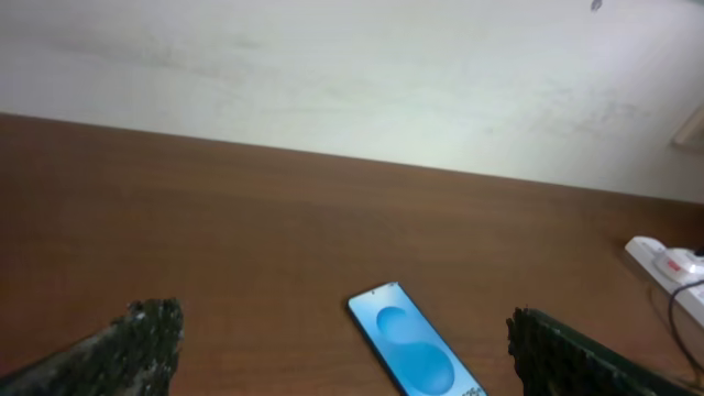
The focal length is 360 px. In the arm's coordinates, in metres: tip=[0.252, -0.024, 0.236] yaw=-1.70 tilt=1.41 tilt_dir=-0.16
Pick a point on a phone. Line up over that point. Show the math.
Phone: pixel (429, 372)
Where the gripper would land: below the image
Error right in the image ≈ 0.129 m
Error up in the image ≈ 0.132 m
Image right, in the arm's axes = (cos(yaw), sin(yaw)) = (cos(-1.70), sin(-1.70)) = (-0.129, -0.992)
Image up, in the arm's axes = (-sin(yaw), cos(yaw)) = (0.992, -0.129)
Move = error right × image right + error up × image up = 0.129 × (-0.129, -0.992) + 0.132 × (0.992, -0.129) = (0.114, -0.145) m
Target = tip + move = (0.252, -0.024) + (0.114, -0.145) = (0.366, -0.169) m
Distance to move = √(0.114² + (-0.145)²) = 0.184 m
Lined up already (within 0.02 m)? 0.184 ≥ 0.02, so no
